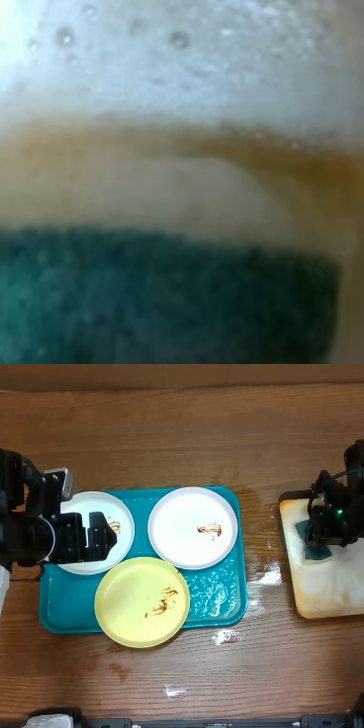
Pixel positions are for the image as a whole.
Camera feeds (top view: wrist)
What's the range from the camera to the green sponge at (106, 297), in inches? Roughly 2.7 in.
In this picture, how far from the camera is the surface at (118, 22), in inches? 2.9 in or so.
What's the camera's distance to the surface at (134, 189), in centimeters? It's 7.3 cm away.
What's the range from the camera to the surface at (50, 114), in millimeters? It's roughly 79 mm from the lens.
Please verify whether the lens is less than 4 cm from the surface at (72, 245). No
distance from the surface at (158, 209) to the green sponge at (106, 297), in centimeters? Looks like 1.1 cm.
